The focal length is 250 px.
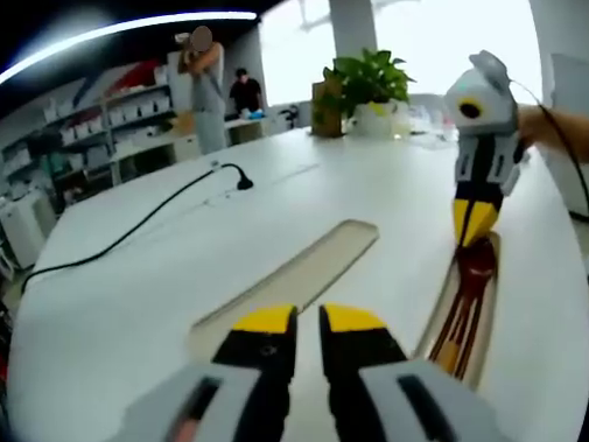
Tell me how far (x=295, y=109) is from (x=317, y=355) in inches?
150.53

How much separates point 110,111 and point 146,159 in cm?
177.1

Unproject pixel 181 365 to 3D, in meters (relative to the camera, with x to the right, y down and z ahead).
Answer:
(-0.091, 0.117, 0.155)

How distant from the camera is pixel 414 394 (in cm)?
4.8

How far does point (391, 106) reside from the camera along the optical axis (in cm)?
82.2

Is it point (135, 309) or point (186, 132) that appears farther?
point (186, 132)

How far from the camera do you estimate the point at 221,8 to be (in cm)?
272.3

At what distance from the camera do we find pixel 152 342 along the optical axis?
0.174 meters

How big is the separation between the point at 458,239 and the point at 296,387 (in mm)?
194

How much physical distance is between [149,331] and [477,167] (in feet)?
1.198

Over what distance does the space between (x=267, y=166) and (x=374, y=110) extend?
470 millimetres

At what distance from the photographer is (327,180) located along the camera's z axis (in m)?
0.490

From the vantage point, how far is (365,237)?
0.943 feet

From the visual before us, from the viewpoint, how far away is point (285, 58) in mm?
3295

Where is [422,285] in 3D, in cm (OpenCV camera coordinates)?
(11.8, 6.2, 20.0)

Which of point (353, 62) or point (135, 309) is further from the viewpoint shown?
point (353, 62)

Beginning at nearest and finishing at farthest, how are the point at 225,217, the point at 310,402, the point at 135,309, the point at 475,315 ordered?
the point at 310,402 → the point at 475,315 → the point at 135,309 → the point at 225,217

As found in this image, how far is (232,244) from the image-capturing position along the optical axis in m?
0.315

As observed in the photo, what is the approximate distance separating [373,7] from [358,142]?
8.184ft

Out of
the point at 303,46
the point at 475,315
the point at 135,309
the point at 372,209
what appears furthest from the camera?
the point at 303,46

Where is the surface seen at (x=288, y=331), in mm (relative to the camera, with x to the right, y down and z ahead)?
(-3, 42, 85)

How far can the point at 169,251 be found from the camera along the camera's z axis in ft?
1.035

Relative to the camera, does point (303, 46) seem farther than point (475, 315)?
Yes
